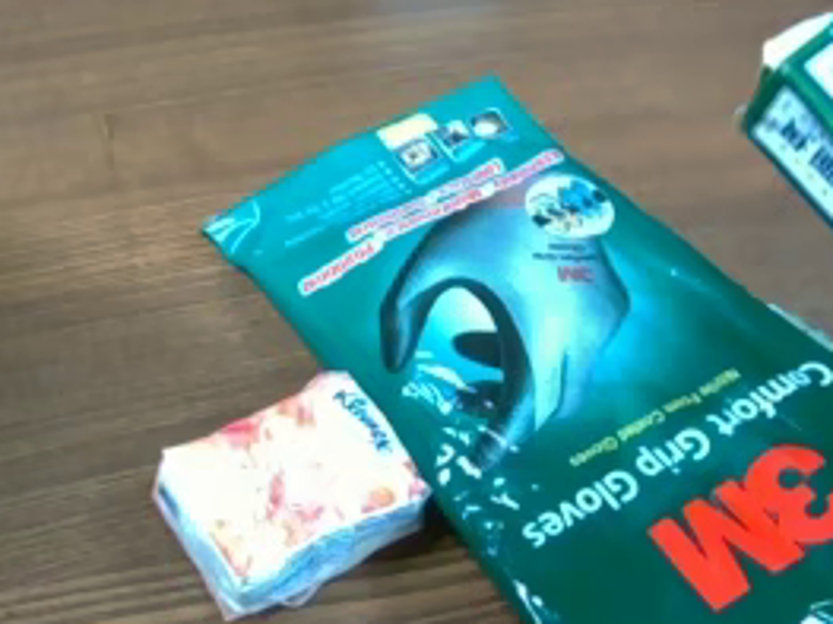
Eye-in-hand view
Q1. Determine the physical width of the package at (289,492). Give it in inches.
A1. 2.8

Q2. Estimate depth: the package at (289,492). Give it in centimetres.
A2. 30.6

